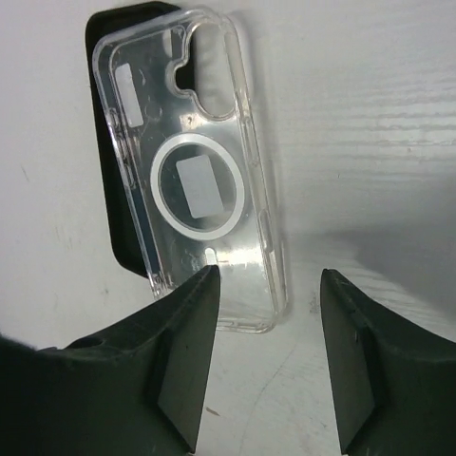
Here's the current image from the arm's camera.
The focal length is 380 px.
Give an estimate of the overall length of the case located at 189,161. (in mm) A rough figure will do. Number only.
Answer:
168
